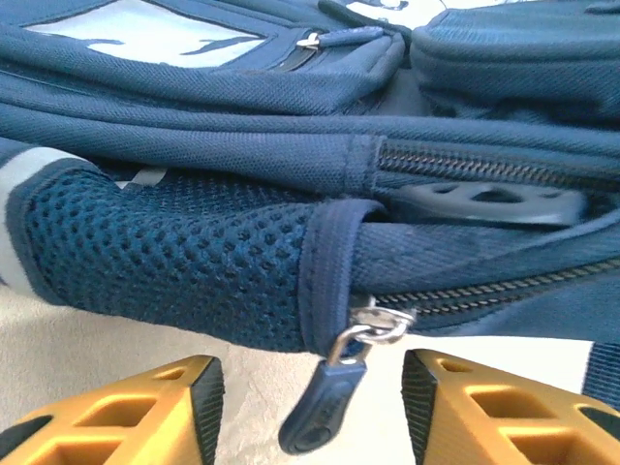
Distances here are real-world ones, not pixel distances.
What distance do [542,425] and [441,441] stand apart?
0.018 meters

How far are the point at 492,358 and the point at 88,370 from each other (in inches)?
7.93

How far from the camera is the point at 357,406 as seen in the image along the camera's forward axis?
0.176 metres

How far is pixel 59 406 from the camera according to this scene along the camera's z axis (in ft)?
0.221

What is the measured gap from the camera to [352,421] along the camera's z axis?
17.2cm

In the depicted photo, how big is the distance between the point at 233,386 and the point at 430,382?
113mm

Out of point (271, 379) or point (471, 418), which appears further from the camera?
point (271, 379)

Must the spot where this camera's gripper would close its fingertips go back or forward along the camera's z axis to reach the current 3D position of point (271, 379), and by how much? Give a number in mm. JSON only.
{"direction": "forward", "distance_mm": 79}

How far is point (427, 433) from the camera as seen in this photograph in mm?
77

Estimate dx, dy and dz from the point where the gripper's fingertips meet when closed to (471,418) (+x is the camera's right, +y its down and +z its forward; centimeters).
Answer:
(2.4, -0.5, -3.3)

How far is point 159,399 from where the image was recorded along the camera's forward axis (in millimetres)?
69

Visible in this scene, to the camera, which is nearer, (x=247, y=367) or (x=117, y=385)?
(x=117, y=385)

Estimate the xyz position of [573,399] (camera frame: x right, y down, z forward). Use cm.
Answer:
(4.6, 2.9, 6.5)

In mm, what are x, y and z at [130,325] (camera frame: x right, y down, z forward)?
(-76, 40, 162)

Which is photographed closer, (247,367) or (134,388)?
(134,388)

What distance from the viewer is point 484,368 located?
7.7 cm

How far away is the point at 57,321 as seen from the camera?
0.154m

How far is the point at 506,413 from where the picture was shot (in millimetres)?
72

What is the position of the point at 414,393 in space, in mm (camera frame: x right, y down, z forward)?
(24, 37, 86)

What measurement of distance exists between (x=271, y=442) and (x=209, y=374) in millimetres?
93

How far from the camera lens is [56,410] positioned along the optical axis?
6.6cm

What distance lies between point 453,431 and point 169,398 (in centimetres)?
5.0

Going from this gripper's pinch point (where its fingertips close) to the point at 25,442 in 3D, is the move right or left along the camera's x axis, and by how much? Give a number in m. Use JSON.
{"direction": "left", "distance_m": 0.045}

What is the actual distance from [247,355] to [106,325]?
62 mm

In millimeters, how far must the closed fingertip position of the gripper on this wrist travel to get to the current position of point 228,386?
85
